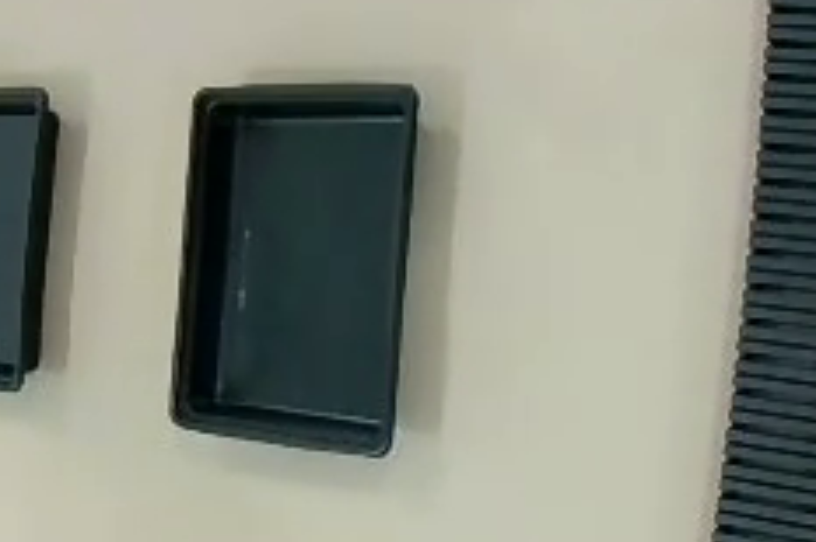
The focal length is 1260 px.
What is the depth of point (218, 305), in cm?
70.6
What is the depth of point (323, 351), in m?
0.679
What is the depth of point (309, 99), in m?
0.650
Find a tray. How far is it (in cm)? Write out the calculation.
Position in the image: (299, 173)
Edge pixels: (280, 442), (307, 89)
Apparent span = sqrt((307 - 280)^2 + (442 - 89)^2) = 354 px
Actual span: about 18.9 cm
Depth = focal length * actual span / apparent span = 1260 * 18.9 / 354 = 67.3 cm
